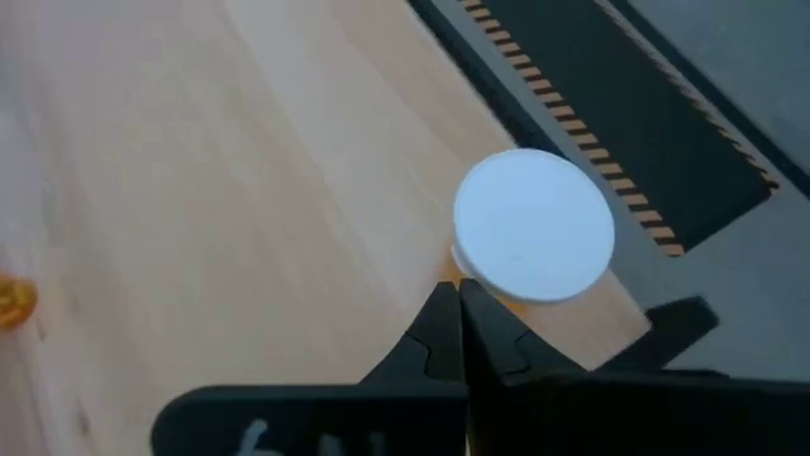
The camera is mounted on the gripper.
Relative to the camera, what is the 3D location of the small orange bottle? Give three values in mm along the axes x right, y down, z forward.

(-285, 45, 297)

